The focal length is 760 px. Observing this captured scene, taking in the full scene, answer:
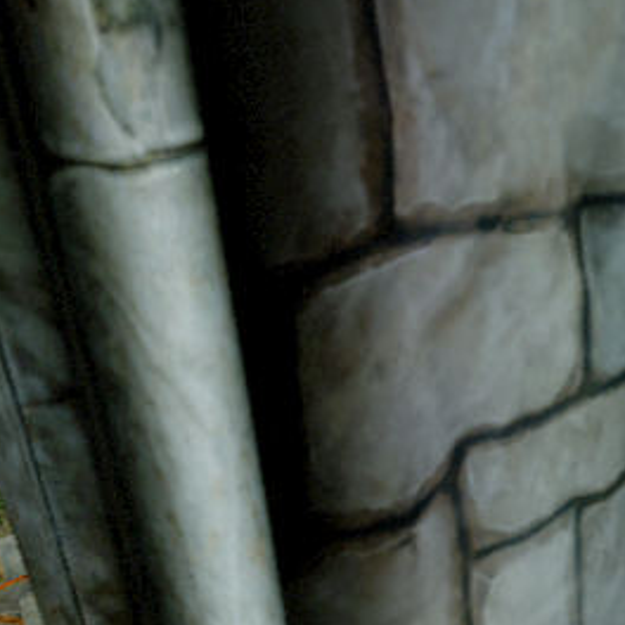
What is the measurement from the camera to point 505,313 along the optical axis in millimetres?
595

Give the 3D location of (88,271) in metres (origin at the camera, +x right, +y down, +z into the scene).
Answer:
(-0.13, -0.02, 0.44)

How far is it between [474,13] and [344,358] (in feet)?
0.77

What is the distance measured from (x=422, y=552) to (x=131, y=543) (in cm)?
24

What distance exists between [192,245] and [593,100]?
0.35 meters

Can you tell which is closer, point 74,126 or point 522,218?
point 74,126

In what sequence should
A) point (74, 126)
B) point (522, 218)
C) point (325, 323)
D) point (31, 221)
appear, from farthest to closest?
point (522, 218), point (325, 323), point (31, 221), point (74, 126)

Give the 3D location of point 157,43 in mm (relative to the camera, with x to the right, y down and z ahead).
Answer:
(-75, -127, 355)

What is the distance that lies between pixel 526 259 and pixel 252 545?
29cm

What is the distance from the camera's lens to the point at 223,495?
448 millimetres

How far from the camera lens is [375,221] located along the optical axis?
51 centimetres

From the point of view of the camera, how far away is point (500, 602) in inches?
27.2

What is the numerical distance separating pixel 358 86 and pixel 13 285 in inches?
9.6

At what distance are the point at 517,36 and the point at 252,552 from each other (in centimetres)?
38

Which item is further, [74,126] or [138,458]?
[138,458]

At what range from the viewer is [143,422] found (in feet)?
1.54

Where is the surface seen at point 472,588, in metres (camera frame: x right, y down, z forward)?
(0.13, 0.24, 0.67)

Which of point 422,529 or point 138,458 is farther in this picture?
point 422,529

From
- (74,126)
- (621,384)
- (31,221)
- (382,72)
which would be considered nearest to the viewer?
(74,126)

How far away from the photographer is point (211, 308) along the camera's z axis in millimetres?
408

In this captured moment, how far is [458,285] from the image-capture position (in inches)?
21.8

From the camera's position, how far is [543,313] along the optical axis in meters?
0.61

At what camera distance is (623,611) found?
0.81 m
